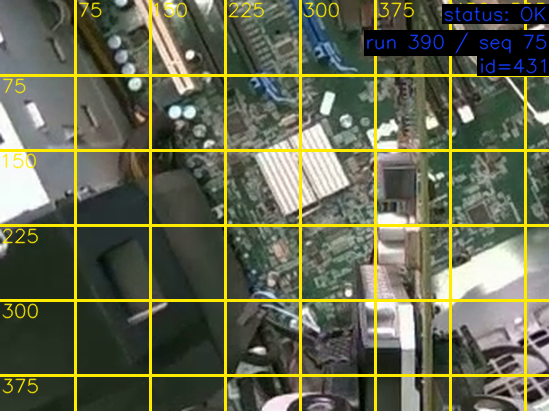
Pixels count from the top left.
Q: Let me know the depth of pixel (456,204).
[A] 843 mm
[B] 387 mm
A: B
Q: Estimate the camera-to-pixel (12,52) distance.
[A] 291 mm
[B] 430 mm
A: A
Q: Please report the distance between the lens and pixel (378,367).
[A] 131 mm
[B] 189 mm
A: A
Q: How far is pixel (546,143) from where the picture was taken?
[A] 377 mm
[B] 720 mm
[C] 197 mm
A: A
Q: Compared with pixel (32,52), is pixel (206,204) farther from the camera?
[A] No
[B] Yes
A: B
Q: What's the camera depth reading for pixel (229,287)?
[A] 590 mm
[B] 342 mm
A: B
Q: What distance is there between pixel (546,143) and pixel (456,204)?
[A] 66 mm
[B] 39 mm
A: A
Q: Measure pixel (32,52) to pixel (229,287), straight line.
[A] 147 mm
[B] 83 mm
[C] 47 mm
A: A
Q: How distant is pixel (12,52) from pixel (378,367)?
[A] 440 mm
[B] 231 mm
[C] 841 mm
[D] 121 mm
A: B
